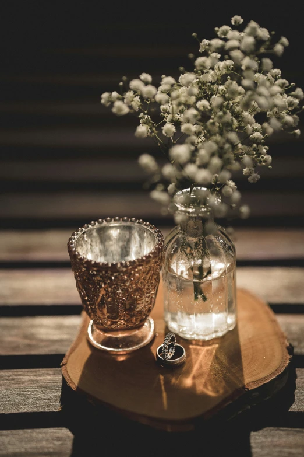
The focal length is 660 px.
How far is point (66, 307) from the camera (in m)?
0.608
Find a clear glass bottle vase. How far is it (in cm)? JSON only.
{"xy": [198, 276], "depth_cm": 50.1}
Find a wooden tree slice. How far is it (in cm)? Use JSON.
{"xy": [187, 382], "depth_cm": 47.4}
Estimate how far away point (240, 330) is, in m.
0.530
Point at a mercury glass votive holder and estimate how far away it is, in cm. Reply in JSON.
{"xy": [117, 280], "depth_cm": 47.2}
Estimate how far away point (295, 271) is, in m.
0.661
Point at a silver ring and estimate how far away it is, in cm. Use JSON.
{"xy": [175, 358], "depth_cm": 49.3}
